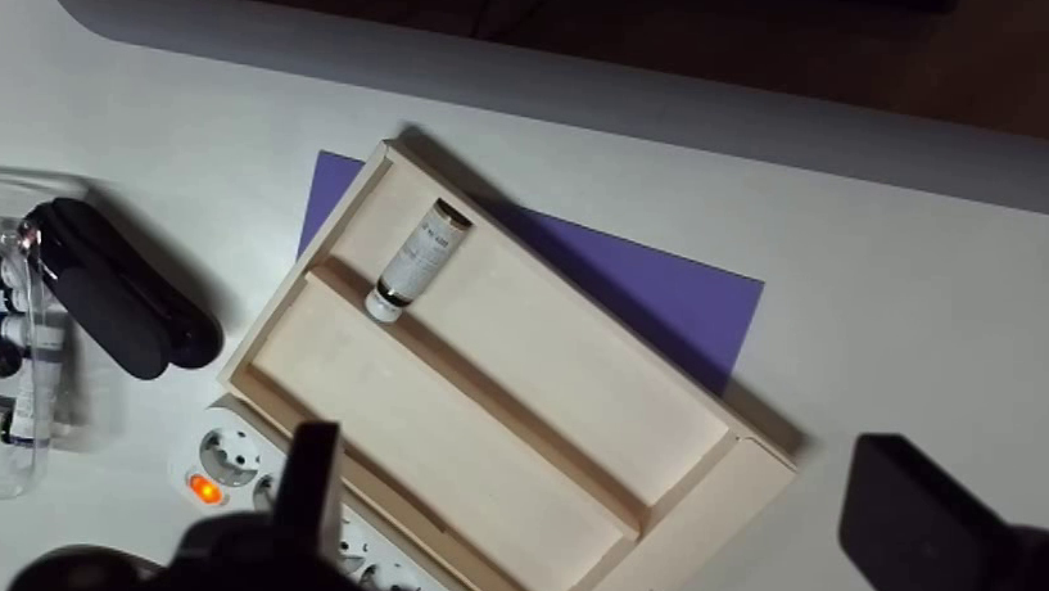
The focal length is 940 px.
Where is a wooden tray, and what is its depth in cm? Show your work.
Location: (563, 470)
Endpoints: (297, 263), (688, 577)
Span in pixels = √((688 - 297)² + (577 - 263)²) = 501 px
Actual span ≈ 28.6 cm
Depth = focal length × actual span / span in pixels = 940 × 28.6 / 501 = 53.7 cm
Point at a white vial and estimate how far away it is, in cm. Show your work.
Location: (437, 237)
Endpoints: (374, 319), (456, 212)
Span in pixels = √((456 - 374)² + (319 - 212)²) = 135 px
Actual span ≈ 7.8 cm
Depth = focal length × actual span / span in pixels = 940 × 7.8 / 135 = 54.3 cm
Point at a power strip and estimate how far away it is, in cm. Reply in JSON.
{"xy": [226, 464], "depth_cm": 58.7}
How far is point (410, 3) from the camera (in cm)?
129.5
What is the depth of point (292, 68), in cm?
53.0
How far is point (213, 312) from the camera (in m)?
0.587
